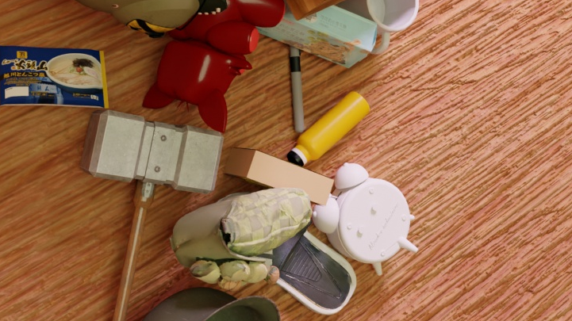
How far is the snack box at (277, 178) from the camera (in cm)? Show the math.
Edges: (225, 157), (331, 192)
Actual size ≈ 15.6 cm
Size in pixels = √((331 - 225)² + (192 - 157)²) = 112 px
Focal length ≈ 730 px
Depth = focal length · actual size / size in pixels = 730 · 15.6 / 112 = 101.7 cm
